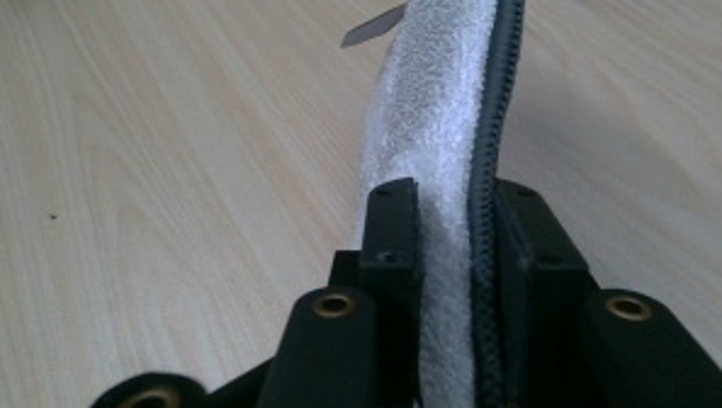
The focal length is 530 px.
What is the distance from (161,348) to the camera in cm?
19.5

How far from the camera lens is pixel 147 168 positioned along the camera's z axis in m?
0.240

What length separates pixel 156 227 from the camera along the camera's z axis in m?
0.222

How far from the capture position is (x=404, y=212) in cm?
8.9

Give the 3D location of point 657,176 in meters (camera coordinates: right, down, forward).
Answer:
(0.104, -0.010, 0.178)

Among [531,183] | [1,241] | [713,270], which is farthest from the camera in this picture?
[1,241]

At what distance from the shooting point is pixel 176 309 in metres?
0.201

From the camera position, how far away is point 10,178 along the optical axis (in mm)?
258

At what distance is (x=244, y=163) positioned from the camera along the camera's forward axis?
8.93 inches

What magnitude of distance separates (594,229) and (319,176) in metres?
0.105

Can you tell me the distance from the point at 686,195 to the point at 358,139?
0.404 feet

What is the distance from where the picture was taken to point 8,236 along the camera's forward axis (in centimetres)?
24.0

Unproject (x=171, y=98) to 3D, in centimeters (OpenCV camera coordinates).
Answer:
(-9.1, -5.1, 25.8)

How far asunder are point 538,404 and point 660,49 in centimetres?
18.3

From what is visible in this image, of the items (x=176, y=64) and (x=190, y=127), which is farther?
(x=176, y=64)

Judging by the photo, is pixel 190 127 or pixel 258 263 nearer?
pixel 258 263

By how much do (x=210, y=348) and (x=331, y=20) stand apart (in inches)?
6.32

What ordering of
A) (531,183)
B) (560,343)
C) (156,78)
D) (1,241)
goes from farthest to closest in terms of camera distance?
(156,78), (1,241), (531,183), (560,343)

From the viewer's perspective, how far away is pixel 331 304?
7.1 cm

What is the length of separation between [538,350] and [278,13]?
23.9 centimetres

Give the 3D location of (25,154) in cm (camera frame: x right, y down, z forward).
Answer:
(-16.1, -2.4, 26.4)

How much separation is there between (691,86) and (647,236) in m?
0.068

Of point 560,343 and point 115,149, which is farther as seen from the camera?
point 115,149
